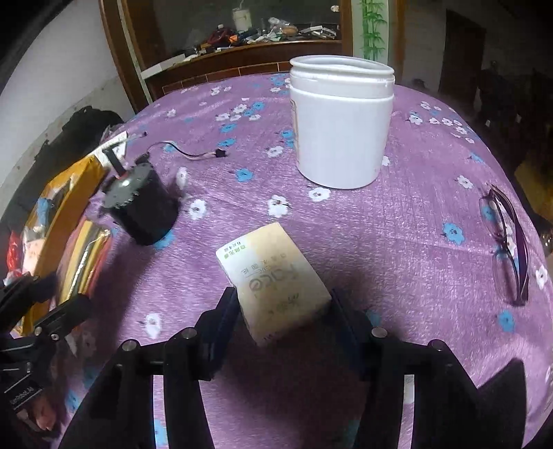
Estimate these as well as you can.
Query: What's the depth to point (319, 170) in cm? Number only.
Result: 17.2
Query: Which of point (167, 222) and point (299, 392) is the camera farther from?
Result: point (167, 222)
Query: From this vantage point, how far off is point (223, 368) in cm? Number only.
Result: 10.8
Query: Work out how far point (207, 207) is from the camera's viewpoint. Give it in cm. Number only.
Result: 18.1
